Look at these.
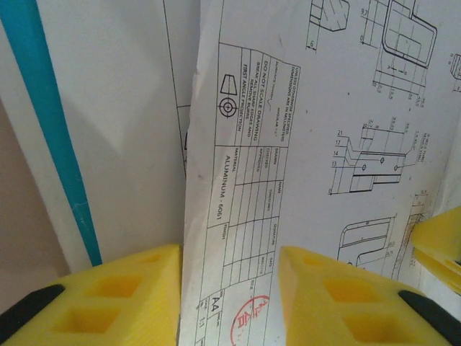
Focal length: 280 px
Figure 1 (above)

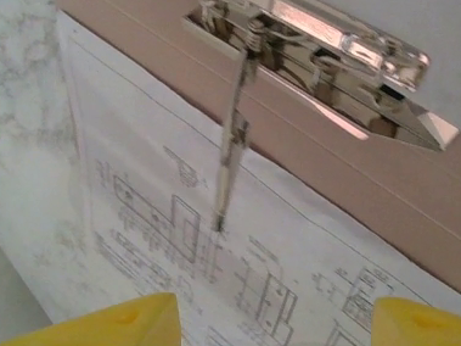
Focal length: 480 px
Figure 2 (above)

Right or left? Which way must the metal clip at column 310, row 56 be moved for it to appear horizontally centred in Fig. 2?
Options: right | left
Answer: left
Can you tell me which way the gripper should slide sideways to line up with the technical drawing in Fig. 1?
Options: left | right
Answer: right
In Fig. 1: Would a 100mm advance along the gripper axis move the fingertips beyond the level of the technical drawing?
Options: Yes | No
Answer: Yes
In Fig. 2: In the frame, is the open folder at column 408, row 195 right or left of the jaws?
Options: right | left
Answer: right
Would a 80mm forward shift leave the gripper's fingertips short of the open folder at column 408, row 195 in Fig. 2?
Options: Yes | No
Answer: No
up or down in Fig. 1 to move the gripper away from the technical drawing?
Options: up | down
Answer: down
